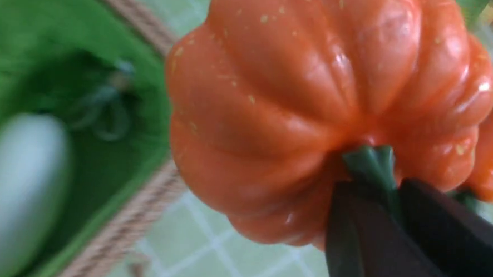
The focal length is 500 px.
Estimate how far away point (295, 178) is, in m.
0.103
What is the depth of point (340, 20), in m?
0.095
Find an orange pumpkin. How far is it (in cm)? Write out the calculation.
Location: (331, 62)
Edges: (172, 149), (465, 30)
Apparent span = √((465 - 172)² + (149 - 30)²) = 316 px
Physical span ≈ 6.5 cm
Distance from the camera = focal length · physical span / apparent span = 500 · 6.5 / 316 = 10.3 cm
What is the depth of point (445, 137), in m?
0.106
